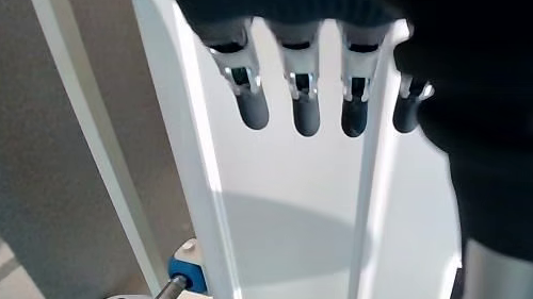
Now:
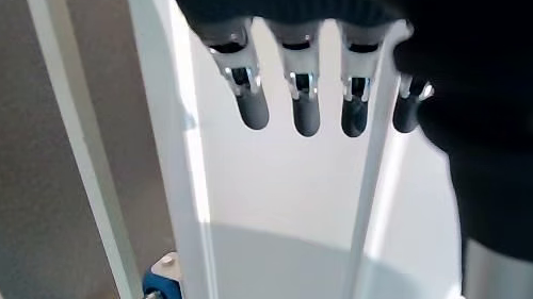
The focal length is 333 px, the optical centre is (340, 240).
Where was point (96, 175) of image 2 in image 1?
[113, 168]
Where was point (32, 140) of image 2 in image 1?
[49, 139]
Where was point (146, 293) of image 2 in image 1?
[171, 278]
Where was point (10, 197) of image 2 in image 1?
[35, 194]
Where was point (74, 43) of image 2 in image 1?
[79, 40]
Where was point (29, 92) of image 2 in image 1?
[41, 91]
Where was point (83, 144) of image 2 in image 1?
[98, 139]
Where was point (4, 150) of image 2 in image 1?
[25, 150]
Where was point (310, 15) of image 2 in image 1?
on the gripper
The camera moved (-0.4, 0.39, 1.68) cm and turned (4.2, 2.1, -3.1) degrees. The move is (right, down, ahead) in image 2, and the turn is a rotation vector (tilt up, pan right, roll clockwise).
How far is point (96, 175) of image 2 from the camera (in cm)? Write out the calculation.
Match in image 1: (113, 168)
Lens distortion: small
With the camera's turn undone = (113, 168) rotated by (-4.2, -2.1, 3.1) degrees = (102, 179)
Disparity in x = 102 - 96 = 6 px, too small to triangulate
Estimated depth ≈ 48.3 cm
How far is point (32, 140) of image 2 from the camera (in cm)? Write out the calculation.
Match in image 1: (49, 139)
Lens distortion: small
With the camera's turn undone = (49, 139) rotated by (-4.2, -2.1, 3.1) degrees = (39, 146)
Disparity in x = 39 - 32 = 7 px, too small to triangulate
Estimated depth ≈ 51.0 cm
